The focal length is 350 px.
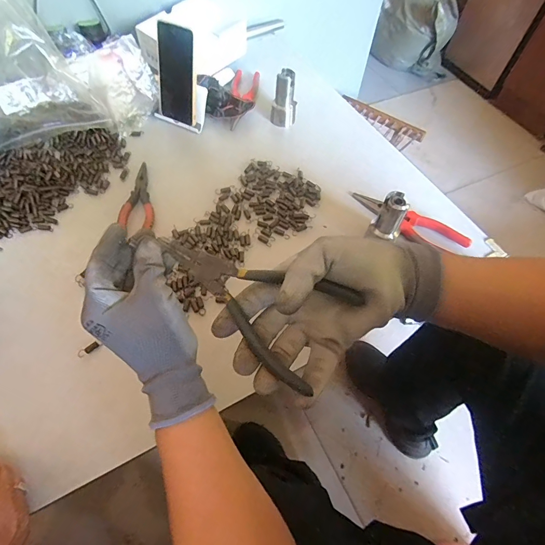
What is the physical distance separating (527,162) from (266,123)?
1137 mm

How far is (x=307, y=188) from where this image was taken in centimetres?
61.2

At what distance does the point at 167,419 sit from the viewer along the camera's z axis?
280 mm

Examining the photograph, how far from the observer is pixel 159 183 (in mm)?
606

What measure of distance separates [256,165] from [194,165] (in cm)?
11.2

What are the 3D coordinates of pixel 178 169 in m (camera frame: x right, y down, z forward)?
(-0.168, -0.183, 0.631)

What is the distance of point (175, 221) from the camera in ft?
1.859

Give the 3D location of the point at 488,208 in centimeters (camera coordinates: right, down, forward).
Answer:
(75.0, -22.1, 123.0)

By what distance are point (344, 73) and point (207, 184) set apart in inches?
42.02

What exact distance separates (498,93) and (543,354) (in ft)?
5.368

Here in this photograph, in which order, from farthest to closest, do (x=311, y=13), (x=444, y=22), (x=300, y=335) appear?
(x=444, y=22) → (x=311, y=13) → (x=300, y=335)

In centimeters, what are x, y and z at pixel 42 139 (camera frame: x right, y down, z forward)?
(-40.9, -23.7, 63.0)

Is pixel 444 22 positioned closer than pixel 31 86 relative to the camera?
No

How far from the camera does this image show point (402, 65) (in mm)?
1644

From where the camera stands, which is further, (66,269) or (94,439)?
(66,269)

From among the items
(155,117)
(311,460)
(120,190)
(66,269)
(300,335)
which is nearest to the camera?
(300,335)

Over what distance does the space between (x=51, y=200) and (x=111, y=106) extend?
210mm

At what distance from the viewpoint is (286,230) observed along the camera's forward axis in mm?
571

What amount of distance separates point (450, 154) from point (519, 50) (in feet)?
1.454

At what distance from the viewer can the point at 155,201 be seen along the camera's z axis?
58.5 centimetres

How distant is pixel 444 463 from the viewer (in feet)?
2.551

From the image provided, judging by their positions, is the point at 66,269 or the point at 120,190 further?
the point at 120,190

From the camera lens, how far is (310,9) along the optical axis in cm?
114.9
